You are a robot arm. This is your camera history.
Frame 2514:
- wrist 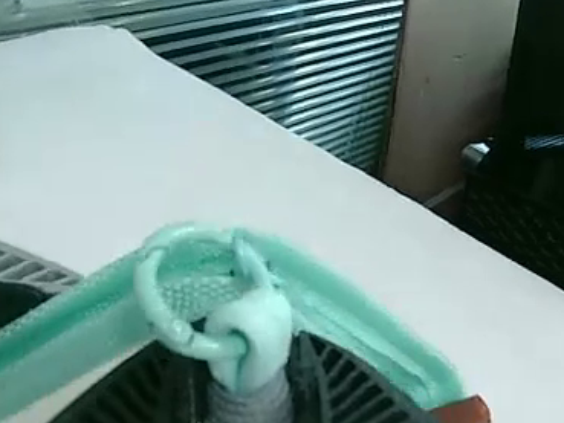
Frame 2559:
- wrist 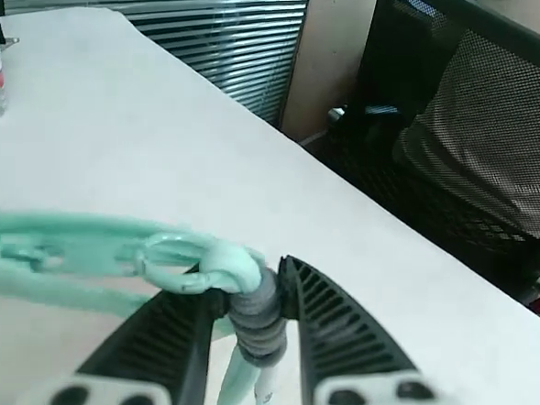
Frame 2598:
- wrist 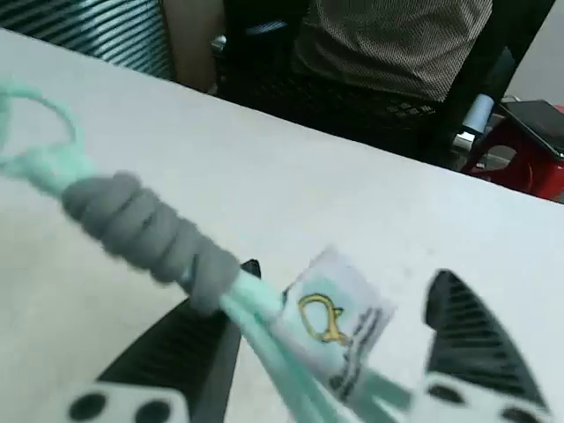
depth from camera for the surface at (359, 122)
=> about 704 millimeters
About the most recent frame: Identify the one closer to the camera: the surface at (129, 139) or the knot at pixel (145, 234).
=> the knot at pixel (145, 234)
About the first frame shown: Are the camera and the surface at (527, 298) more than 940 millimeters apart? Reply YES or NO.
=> NO
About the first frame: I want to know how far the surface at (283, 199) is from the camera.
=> about 516 millimeters
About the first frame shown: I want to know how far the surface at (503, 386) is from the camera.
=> about 402 millimeters
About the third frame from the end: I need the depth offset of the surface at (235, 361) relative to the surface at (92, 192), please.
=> about -370 millimeters
